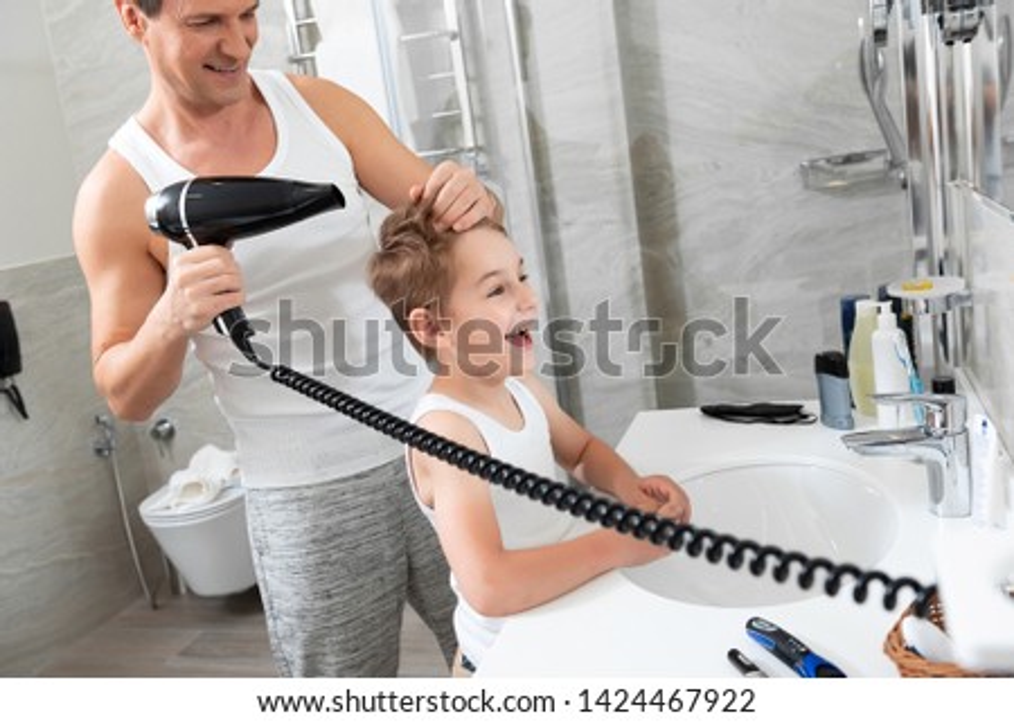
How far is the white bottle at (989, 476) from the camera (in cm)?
84.8
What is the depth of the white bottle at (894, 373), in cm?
115.3
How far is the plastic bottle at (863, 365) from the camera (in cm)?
125.4
